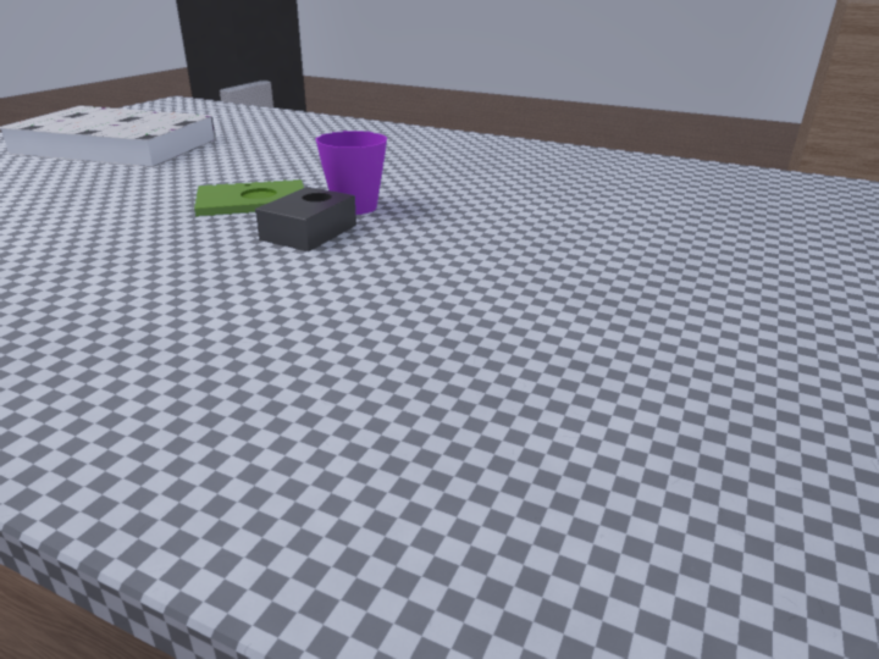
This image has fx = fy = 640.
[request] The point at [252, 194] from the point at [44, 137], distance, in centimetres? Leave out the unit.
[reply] 28.9
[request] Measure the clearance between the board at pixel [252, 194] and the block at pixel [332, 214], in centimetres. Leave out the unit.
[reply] 1.9
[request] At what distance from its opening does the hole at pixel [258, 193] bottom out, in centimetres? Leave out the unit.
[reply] 0.4
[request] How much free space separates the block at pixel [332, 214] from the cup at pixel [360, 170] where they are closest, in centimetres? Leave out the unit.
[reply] 1.2
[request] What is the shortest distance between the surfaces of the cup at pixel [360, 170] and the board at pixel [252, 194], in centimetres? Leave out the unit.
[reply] 2.0
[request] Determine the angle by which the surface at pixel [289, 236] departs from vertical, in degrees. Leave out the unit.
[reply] 0
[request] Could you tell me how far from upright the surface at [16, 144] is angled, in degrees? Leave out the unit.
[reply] 0
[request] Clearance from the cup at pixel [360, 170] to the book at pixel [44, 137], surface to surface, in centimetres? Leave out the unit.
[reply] 22.9
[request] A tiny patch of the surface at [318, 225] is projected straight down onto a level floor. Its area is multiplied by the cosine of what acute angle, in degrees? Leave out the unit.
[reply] 90
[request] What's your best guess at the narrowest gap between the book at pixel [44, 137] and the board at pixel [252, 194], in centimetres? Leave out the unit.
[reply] 11.4
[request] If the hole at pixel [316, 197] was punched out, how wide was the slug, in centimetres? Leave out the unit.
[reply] 2.5
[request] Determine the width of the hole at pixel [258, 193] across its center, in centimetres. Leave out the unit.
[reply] 3.3
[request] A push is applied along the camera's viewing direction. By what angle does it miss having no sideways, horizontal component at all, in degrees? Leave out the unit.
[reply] 60
